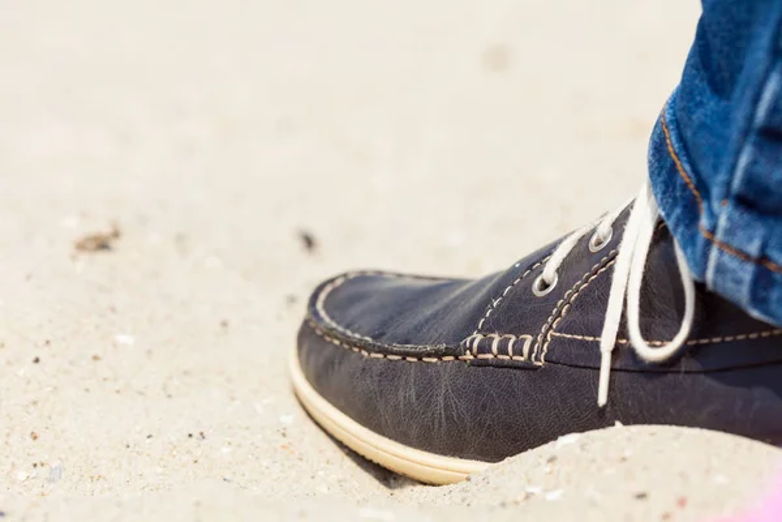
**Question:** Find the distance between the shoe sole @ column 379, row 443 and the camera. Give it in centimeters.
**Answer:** The depth is 54.8 centimeters.

